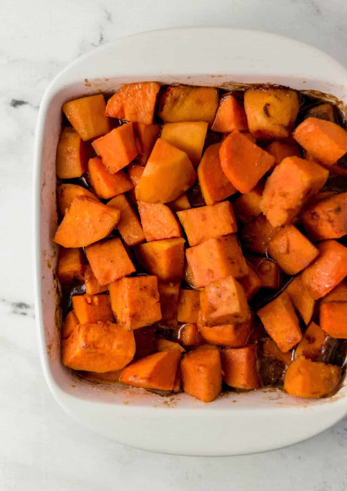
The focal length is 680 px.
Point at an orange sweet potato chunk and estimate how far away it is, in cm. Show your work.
Pixel: (98, 347)
Opposite edges: (61, 351), (134, 343)
Span in pixels = √((134 − 61)² + (351 − 343)²) = 73 px
Physical span ≈ 4.6 cm
Depth = focal length × physical span / span in pixels = 680 × 4.6 / 73 = 42.8 cm
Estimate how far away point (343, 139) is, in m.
0.42
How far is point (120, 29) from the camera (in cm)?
48.0
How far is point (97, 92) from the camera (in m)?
0.43
